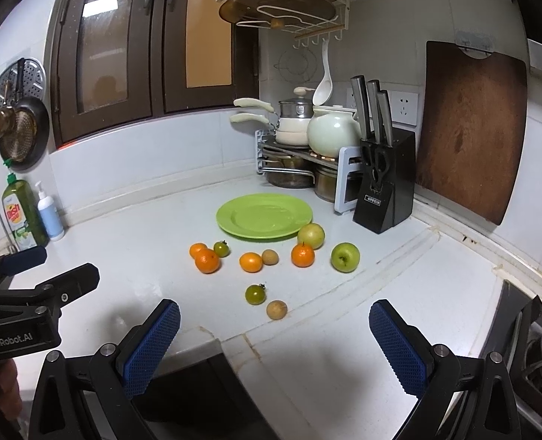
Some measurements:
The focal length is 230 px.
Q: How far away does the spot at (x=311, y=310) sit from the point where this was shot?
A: Depth: 30.3 cm.
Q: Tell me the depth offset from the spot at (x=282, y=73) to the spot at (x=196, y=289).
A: That's about -35.4 cm.
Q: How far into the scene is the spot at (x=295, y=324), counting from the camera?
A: Roughly 28.3 cm from the viewpoint.
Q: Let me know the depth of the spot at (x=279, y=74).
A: Somewhere near 70.0 cm.
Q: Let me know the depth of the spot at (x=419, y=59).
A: That's 38.5 cm.
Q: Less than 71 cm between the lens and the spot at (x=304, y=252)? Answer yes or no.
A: yes
